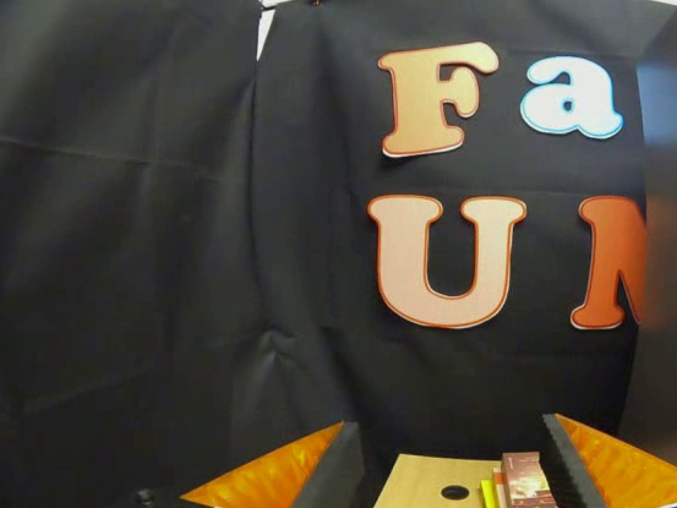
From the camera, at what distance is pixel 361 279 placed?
93.6 centimetres

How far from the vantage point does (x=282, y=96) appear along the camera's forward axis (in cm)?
94.6

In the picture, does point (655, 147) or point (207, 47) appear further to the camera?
point (207, 47)

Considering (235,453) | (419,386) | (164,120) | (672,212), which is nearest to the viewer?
(672,212)

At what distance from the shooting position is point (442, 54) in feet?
2.70

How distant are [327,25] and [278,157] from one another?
463 millimetres

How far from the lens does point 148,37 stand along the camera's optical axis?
0.58 meters

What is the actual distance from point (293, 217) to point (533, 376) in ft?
2.32

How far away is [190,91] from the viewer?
2.394 ft

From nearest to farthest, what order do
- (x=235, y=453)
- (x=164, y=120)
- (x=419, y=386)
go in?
(x=164, y=120) < (x=235, y=453) < (x=419, y=386)

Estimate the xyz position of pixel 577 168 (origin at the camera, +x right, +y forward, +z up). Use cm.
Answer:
(50.7, 71.4, 21.6)

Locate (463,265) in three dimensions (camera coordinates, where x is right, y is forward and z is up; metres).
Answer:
(0.273, 0.828, -0.028)

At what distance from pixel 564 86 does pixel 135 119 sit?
0.92m

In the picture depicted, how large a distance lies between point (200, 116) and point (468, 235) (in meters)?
0.66

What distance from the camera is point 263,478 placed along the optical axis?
110 mm

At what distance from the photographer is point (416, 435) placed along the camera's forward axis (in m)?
0.90

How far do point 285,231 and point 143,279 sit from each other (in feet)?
1.31

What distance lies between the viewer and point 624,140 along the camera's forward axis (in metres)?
0.66

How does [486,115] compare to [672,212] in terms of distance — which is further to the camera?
[486,115]

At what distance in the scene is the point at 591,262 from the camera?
2.281ft

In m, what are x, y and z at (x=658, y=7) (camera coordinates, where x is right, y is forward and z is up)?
(0.819, 0.604, 0.812)

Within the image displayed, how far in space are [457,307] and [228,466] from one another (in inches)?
26.66
